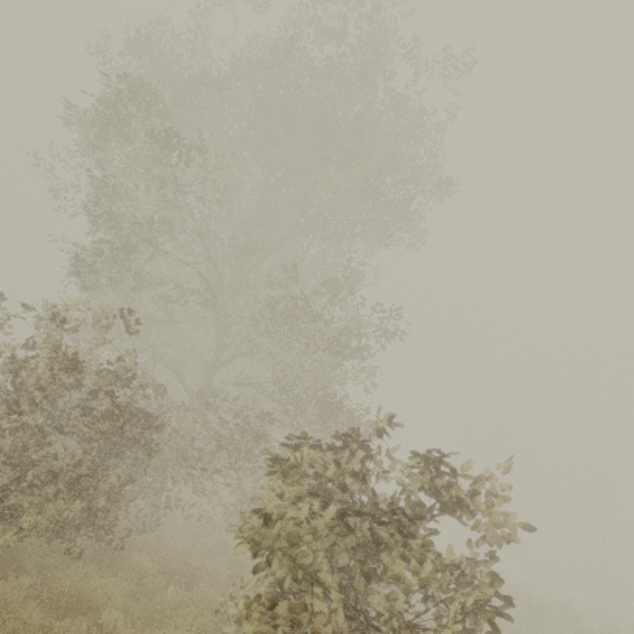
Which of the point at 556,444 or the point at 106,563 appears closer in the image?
the point at 106,563

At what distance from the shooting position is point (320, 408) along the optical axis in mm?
13285

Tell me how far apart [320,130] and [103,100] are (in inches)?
250

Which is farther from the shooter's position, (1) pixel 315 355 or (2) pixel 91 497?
(1) pixel 315 355

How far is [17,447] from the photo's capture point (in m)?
6.88

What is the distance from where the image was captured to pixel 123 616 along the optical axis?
625 centimetres

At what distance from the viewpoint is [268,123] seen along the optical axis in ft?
54.0

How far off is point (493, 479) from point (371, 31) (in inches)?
611

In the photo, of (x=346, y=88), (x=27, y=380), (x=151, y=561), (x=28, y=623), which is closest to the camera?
(x=28, y=623)

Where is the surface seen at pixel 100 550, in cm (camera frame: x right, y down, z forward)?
(-386, 417, 817)

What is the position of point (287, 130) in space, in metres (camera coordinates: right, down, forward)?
(-1.06, -6.10, 17.55)

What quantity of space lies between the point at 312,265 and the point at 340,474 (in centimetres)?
1442

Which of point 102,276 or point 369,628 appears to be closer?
point 369,628

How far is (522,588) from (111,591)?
3150 centimetres

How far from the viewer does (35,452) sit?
6990mm

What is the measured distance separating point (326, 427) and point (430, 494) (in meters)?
9.03

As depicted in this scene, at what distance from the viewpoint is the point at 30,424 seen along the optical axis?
658cm

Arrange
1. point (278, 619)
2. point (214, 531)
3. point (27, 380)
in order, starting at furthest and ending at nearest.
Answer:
1. point (214, 531)
2. point (27, 380)
3. point (278, 619)

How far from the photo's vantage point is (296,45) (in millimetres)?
14937
